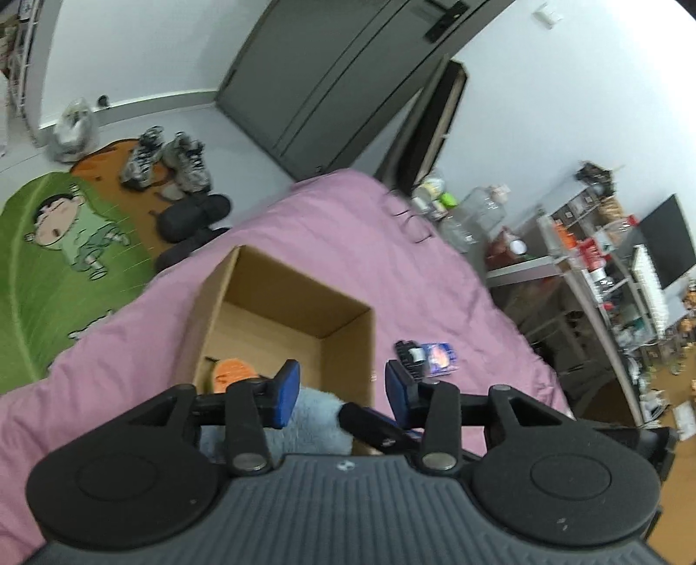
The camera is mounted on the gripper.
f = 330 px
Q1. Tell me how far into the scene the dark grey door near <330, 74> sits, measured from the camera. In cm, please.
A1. Its depth is about 109.5 cm.

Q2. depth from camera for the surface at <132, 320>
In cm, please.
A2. 26.9 cm from the camera.

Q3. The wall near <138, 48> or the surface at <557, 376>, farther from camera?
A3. The more distant is the surface at <557, 376>.

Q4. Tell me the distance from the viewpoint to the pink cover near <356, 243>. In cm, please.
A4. 54.7 cm or so.

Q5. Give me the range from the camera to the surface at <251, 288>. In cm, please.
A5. Roughly 32.4 cm from the viewpoint.

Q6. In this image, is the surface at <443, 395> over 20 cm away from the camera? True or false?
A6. False.

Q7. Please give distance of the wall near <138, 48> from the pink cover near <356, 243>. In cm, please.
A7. Somewhere around 107.5 cm.

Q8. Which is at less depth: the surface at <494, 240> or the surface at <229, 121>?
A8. The surface at <494, 240>.

